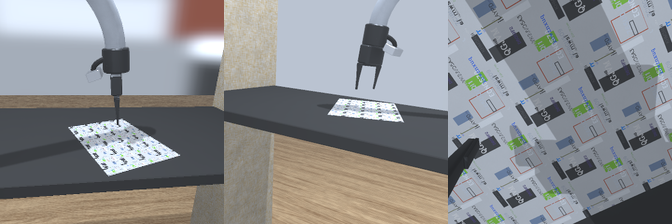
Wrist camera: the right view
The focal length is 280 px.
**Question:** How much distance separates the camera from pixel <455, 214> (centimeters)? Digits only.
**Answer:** 21.7

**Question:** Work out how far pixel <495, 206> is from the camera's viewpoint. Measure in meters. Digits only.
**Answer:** 0.217

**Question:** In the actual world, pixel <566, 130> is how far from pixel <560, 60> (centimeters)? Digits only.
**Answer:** 5.0

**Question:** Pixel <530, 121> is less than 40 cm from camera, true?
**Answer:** yep

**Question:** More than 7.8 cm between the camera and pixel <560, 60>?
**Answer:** yep

